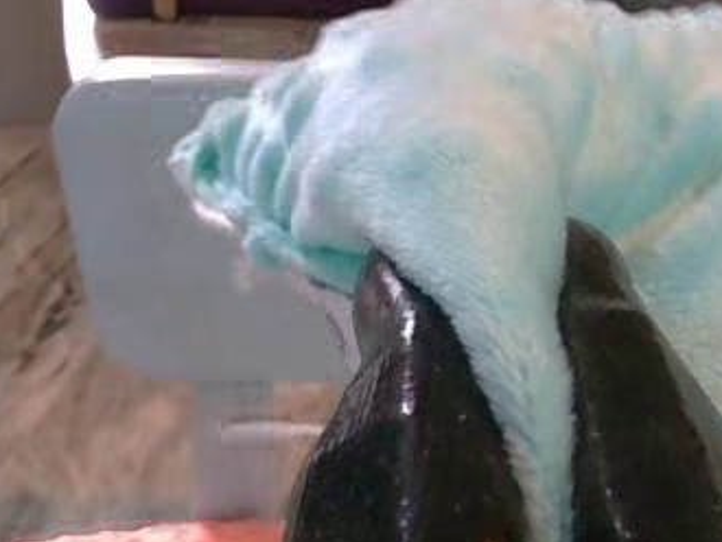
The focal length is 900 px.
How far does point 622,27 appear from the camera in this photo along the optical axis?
0.435 ft

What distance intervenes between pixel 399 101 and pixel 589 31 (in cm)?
4.9

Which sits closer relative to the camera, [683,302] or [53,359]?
[683,302]

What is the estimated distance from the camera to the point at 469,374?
0.217ft

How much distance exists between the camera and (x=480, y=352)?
2.64 inches

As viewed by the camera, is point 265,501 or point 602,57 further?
point 265,501

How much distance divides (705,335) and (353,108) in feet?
0.163

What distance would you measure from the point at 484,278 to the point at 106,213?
17.62 inches

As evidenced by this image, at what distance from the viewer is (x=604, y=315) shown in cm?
7.1

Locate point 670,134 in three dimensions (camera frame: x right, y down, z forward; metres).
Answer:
(0.044, -0.019, 0.121)

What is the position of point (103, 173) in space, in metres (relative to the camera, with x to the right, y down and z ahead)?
(-0.135, -0.053, 0.482)

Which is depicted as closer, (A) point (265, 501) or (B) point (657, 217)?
(B) point (657, 217)

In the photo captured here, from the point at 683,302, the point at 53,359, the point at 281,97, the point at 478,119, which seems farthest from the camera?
the point at 53,359

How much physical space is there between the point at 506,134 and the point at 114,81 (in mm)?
413

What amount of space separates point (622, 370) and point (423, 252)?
19 millimetres

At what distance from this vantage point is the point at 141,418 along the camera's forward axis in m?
1.108

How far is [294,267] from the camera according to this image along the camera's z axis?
11.2 centimetres

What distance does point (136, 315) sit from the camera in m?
0.525

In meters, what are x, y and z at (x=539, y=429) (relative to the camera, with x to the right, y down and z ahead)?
(0.013, 0.011, 0.064)

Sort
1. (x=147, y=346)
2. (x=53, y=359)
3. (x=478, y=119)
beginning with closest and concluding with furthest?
(x=478, y=119), (x=147, y=346), (x=53, y=359)

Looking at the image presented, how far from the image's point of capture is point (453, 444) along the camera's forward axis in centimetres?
6.1

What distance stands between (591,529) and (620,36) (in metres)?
0.091

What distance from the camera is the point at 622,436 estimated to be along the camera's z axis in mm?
62
